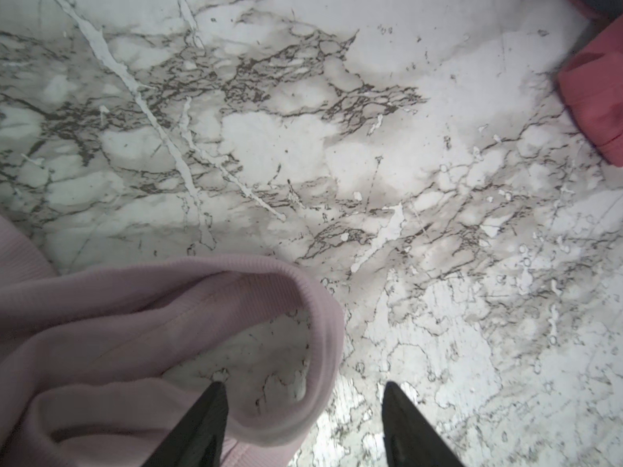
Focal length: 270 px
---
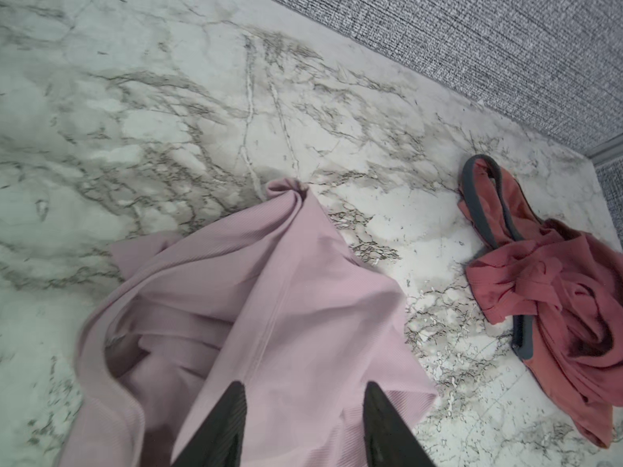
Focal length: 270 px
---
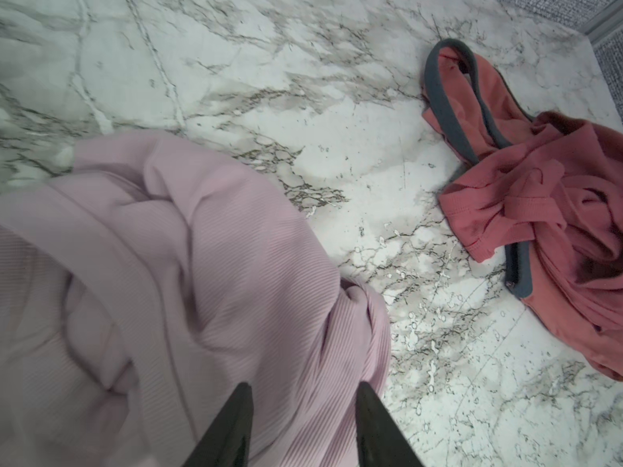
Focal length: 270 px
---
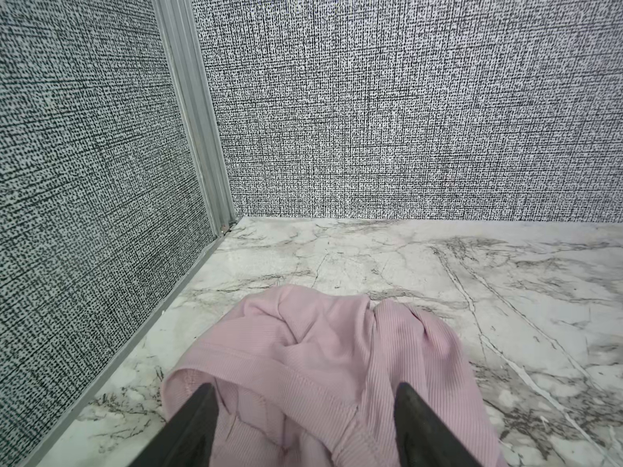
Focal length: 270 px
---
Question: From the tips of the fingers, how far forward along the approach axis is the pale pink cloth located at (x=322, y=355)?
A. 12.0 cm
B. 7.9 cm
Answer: B. 7.9 cm

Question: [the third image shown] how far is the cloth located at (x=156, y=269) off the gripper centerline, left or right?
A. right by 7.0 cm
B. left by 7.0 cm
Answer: B. left by 7.0 cm

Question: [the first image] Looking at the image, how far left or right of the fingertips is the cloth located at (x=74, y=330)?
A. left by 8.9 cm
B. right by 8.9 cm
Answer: A. left by 8.9 cm

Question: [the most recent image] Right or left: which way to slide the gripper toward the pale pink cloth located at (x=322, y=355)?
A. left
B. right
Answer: B. right

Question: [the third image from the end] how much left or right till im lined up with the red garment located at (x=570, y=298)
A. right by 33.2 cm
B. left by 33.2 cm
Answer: A. right by 33.2 cm

